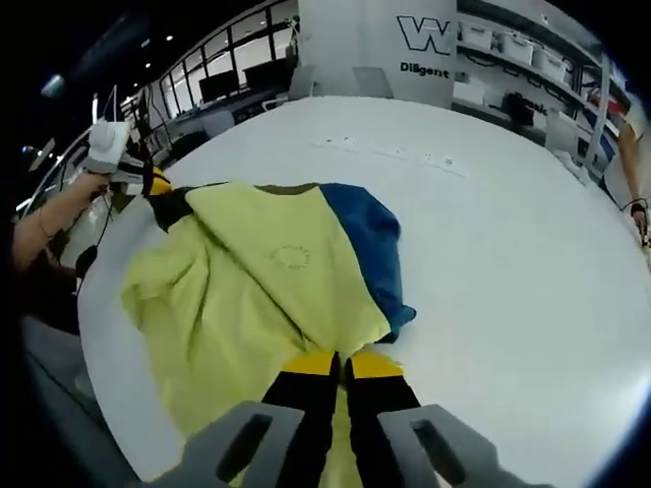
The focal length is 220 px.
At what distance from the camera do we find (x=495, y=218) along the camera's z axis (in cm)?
21.7

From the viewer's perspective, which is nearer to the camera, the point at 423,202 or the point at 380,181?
the point at 423,202

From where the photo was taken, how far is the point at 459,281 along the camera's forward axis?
16.8cm

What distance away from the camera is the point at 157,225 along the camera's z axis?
0.879 ft

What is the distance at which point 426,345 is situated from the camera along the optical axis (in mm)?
138

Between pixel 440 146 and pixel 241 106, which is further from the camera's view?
pixel 241 106

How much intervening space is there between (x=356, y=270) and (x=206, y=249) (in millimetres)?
158

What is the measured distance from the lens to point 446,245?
0.195m

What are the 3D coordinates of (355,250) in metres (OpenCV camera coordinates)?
(0.014, -0.004, 0.171)

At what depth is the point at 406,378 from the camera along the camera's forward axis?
4.88 inches

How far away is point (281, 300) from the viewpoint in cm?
14.9

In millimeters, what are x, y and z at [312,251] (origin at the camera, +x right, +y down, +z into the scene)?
(-21, -3, 178)

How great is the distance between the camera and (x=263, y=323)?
0.144 m

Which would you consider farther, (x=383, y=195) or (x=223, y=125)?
(x=223, y=125)

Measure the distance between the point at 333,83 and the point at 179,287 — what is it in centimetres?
266.8

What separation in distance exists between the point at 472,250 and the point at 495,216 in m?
0.087

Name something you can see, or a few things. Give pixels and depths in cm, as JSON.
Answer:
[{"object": "yellow panel", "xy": [264, 275], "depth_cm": 16.4}]
